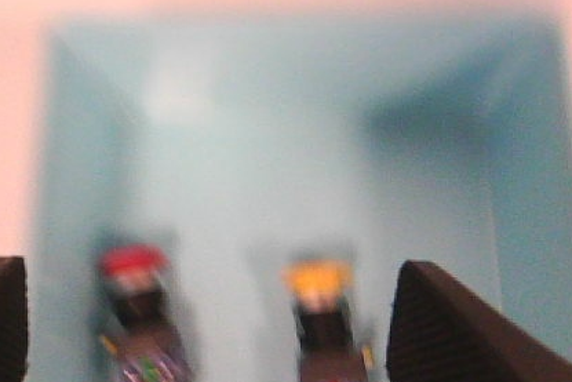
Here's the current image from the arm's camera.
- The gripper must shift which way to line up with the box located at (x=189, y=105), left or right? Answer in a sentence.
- To line up with the box located at (x=189, y=105), the gripper must shift left.
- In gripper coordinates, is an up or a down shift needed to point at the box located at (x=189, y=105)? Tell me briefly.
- The gripper should go down.
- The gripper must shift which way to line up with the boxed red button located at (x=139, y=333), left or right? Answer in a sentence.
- To line up with the boxed red button located at (x=139, y=333), the gripper must shift left.
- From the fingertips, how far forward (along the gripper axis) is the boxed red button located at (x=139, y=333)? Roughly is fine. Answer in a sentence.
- Measured along the approach axis, the fingertips are short of the boxed red button located at (x=139, y=333) by 19 centimeters.
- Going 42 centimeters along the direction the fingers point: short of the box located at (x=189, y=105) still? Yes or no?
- No.
